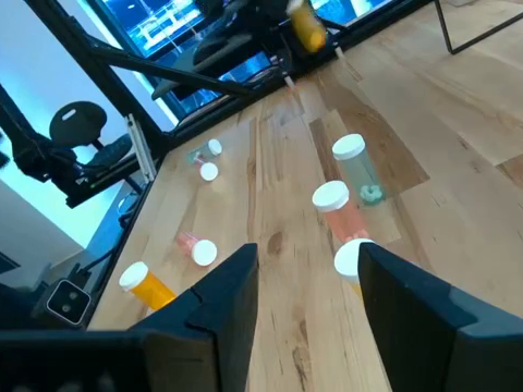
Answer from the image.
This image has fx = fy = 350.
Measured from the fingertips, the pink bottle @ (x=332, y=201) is thirteen centimetres away.
